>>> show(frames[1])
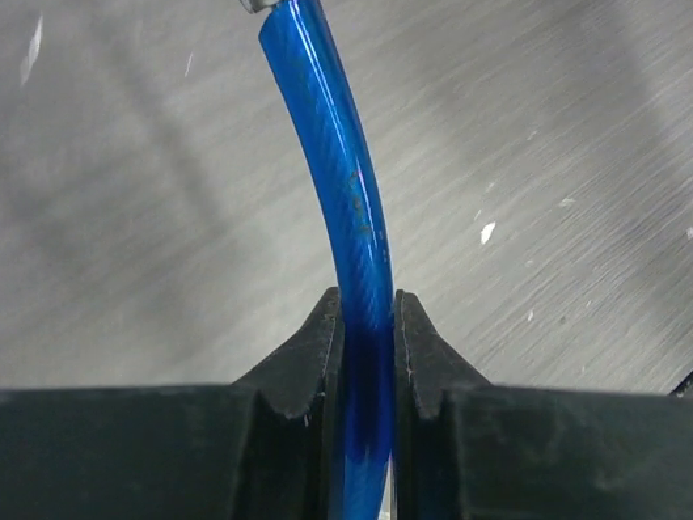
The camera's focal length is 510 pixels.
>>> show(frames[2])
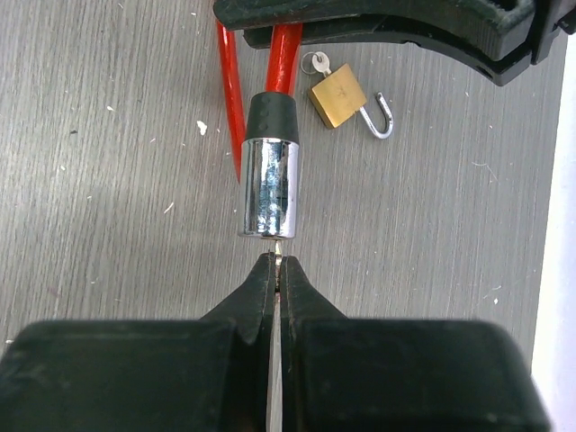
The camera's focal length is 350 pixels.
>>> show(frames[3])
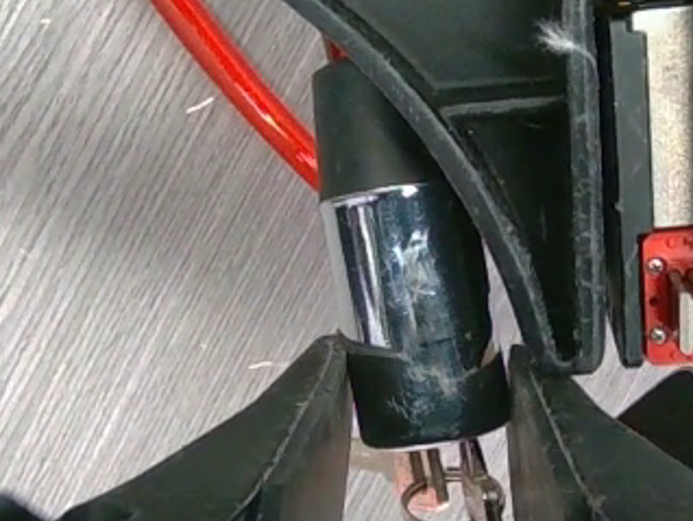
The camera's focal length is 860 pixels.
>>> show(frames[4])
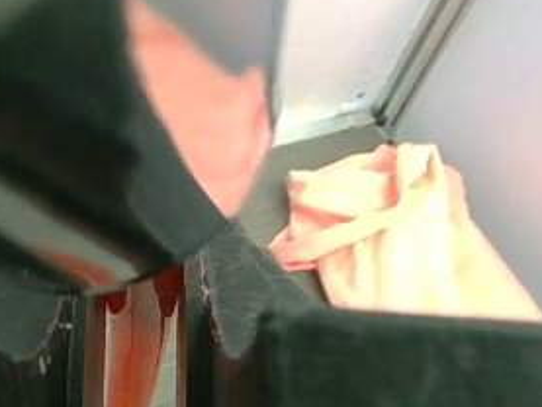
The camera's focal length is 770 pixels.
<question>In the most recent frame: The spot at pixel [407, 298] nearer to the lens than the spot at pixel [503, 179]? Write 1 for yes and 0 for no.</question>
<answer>1</answer>
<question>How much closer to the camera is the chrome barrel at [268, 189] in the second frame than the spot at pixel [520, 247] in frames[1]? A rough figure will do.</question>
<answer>7 inches</answer>
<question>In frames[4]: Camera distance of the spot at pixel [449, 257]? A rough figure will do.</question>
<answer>31 inches</answer>
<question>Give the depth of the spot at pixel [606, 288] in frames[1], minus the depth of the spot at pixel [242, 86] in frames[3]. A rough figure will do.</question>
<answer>2 inches</answer>
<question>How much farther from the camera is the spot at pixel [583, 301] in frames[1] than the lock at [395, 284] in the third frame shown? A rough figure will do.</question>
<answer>8 inches</answer>
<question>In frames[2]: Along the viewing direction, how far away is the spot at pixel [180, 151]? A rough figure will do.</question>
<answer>10 inches</answer>
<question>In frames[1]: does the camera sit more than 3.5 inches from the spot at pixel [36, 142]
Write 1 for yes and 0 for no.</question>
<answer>1</answer>
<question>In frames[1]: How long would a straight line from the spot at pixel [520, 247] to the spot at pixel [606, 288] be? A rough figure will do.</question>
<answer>3 inches</answer>
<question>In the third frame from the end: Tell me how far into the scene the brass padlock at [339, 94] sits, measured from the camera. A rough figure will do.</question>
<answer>12 inches</answer>
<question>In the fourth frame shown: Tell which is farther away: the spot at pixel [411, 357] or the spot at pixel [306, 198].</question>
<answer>the spot at pixel [306, 198]</answer>
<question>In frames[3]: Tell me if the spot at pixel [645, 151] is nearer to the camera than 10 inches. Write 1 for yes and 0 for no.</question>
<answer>1</answer>
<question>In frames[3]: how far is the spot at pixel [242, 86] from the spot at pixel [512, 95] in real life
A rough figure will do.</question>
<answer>7 inches</answer>
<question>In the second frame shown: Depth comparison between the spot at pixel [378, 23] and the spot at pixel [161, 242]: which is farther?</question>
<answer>the spot at pixel [161, 242]</answer>
